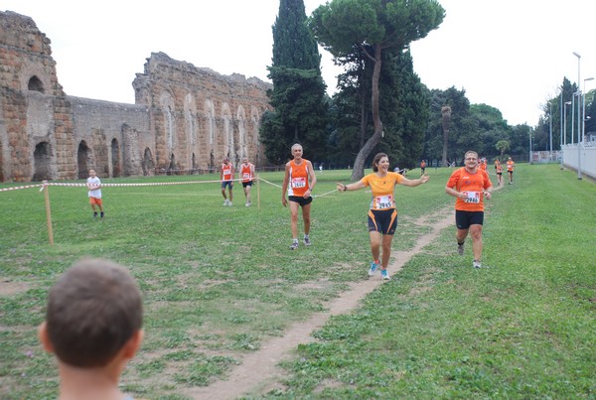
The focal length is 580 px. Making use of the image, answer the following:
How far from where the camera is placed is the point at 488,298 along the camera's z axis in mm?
6992

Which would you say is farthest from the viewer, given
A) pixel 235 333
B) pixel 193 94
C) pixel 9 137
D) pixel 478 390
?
pixel 193 94

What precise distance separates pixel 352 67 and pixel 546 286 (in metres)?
37.3

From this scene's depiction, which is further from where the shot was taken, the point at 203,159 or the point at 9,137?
the point at 203,159

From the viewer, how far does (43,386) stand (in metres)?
4.32

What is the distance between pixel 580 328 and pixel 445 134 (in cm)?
7271

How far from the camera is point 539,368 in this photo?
462 centimetres

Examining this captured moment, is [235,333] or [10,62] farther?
[10,62]

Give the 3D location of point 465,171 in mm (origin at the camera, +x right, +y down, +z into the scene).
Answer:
(2730, -470, 9430)

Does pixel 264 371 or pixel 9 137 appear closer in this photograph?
pixel 264 371

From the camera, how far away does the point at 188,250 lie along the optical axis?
10.9 m

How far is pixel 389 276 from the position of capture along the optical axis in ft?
28.4

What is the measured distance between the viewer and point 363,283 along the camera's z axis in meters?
8.21

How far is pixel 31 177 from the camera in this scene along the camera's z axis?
33.8m

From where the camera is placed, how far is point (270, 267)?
923cm

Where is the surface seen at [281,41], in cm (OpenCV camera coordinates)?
(-163, -1582, 5753)

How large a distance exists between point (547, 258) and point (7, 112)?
31347 millimetres

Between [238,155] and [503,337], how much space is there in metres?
59.1

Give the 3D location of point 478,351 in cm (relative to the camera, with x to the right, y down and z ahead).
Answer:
(157, 133, 504)

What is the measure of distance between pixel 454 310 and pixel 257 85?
63477 mm

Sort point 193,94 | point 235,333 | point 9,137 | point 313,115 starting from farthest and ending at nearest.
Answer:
point 193,94, point 313,115, point 9,137, point 235,333

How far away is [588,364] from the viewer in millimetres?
4734

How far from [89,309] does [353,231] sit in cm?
1214
